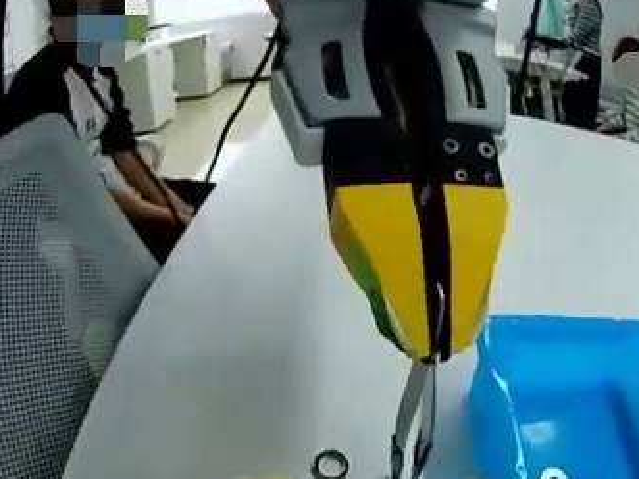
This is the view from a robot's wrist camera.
- Which is the far one, the surface at (441, 410) or the surface at (397, 85)?
- The surface at (441, 410).
- Say the depth of the surface at (432, 343).
- Roughly 10.2 centimetres.
- What's the camera depth reading for the surface at (597, 235)?
- Roughly 35.2 centimetres.
- The surface at (64, 391) further away than the surface at (576, 83)? Return a boolean.
- False
- Find the depth of the surface at (245, 177).
- Roughly 45.9 centimetres.
- If you measured straight from the surface at (597, 235) to the surface at (64, 391) with a ruler, what would you get?
- Roughly 49.1 centimetres.
